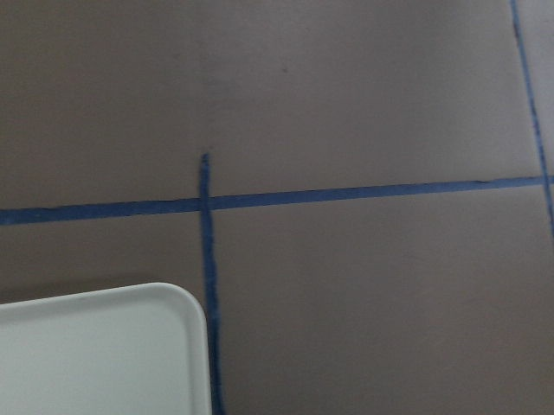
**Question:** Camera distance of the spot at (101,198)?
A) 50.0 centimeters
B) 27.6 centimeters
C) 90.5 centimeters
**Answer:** B)

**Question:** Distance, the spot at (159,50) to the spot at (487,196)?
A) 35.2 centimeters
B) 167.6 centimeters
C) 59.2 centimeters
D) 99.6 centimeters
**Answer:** A)

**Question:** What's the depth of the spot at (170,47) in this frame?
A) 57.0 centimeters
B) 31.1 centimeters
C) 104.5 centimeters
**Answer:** B)

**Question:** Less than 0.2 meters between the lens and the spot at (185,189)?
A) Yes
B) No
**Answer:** B)

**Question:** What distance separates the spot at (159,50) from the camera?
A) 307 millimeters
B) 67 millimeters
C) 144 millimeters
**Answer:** A)

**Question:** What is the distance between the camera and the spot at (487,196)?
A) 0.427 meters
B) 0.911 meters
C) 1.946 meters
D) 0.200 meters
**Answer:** A)

